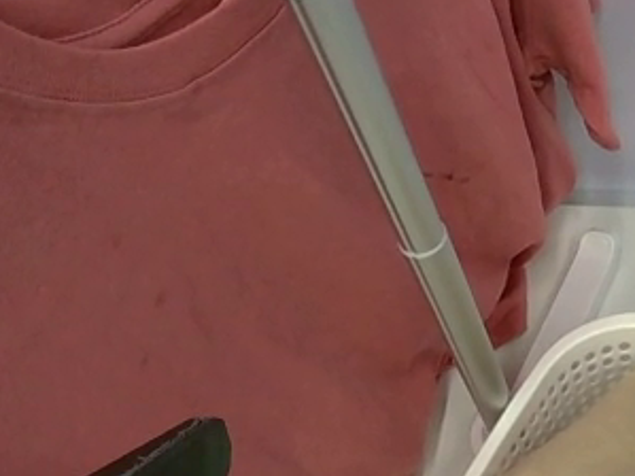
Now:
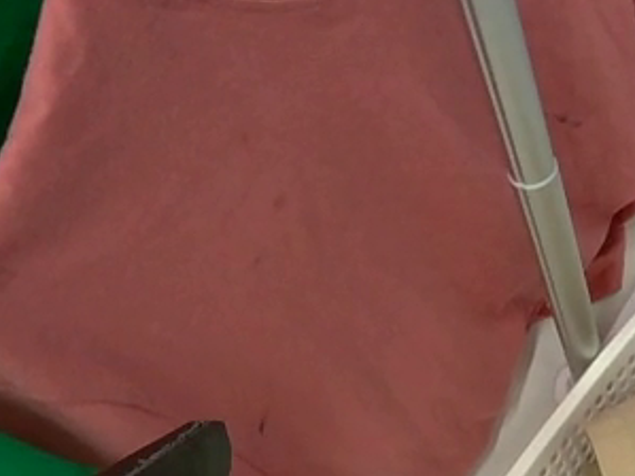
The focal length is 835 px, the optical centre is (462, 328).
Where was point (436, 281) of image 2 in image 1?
[337, 350]
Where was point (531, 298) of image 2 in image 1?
[438, 351]
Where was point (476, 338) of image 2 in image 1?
[385, 399]
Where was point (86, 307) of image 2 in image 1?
out of view
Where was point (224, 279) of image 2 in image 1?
[110, 384]
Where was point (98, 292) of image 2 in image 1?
out of view
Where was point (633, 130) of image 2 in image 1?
[521, 179]
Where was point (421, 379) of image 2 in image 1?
[332, 449]
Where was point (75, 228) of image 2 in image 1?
out of view
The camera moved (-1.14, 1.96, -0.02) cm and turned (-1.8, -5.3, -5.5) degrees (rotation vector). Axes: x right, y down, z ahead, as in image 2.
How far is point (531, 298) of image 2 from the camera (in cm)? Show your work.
In image 1: (438, 351)
Lens distortion: small
Corrected for the turn = (438, 351) rotated by (1.8, 5.3, 5.5) degrees = (514, 326)
Disparity in y = 326 - 298 = 28 px
Pixels from centre = 326 - 328 = -2 px
Depth = (focal length * move down - pixels from centre * move ahead) / disparity = (835 * 1.96 - (-2) * (-0.02)) / 28 = (1636.6 - 0.04) / 28 = 1636.56 / 28 = 58.4 cm
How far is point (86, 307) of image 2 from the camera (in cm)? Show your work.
In image 1: out of view, so can't triangulate
Depth by eye ≈ 28.7 cm
